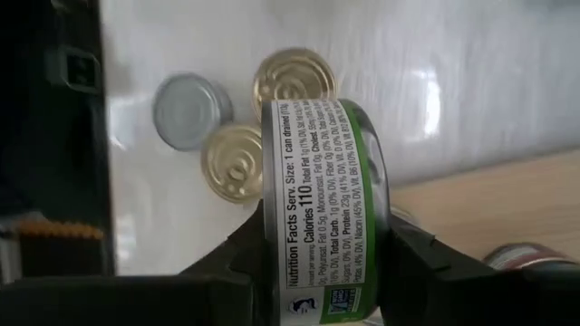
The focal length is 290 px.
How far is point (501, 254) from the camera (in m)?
0.25
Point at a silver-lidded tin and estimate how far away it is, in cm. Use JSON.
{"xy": [324, 173], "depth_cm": 7.9}
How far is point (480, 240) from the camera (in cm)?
25.7
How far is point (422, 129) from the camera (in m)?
0.30
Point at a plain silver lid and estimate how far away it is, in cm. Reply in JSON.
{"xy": [192, 108], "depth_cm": 32.7}
